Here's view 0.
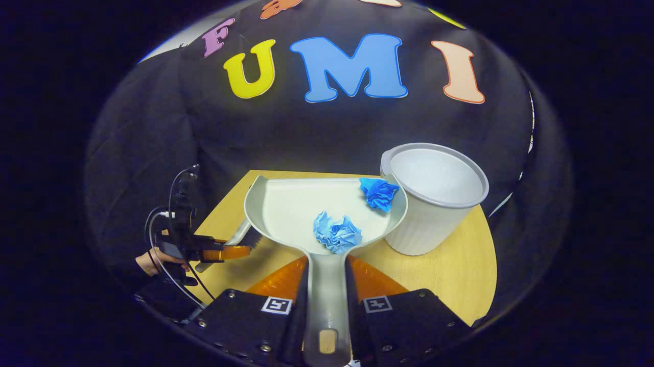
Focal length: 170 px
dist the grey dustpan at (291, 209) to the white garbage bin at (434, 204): 196 mm
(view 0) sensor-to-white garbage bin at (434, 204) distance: 195 mm
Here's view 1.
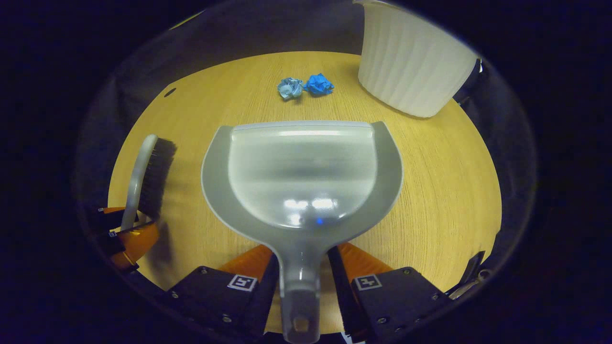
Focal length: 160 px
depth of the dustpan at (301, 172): 161 mm
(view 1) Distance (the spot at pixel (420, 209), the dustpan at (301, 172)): 169 mm
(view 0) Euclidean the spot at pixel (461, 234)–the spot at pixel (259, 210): 489 mm
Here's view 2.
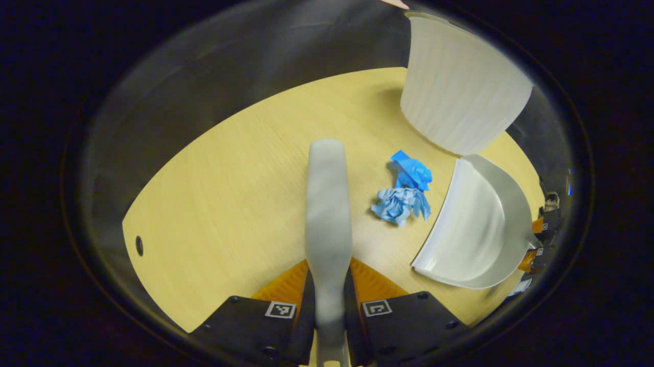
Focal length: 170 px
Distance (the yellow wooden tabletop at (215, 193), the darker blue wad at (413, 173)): 232 mm
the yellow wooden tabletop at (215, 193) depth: 173 mm
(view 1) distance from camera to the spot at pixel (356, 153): 164 mm
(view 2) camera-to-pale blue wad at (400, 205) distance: 143 mm
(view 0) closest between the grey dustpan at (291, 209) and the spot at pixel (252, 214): the spot at pixel (252, 214)
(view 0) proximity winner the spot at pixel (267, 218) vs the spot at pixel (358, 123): the spot at pixel (267, 218)
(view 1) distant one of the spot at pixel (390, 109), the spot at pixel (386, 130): the spot at pixel (390, 109)
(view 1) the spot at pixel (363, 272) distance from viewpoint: 77 mm
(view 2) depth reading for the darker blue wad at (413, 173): 148 mm
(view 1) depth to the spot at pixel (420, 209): 160 mm
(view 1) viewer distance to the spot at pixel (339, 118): 217 mm
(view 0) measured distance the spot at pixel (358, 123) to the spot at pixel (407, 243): 430 mm
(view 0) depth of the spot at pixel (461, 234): 325 mm
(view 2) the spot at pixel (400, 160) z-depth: 169 mm
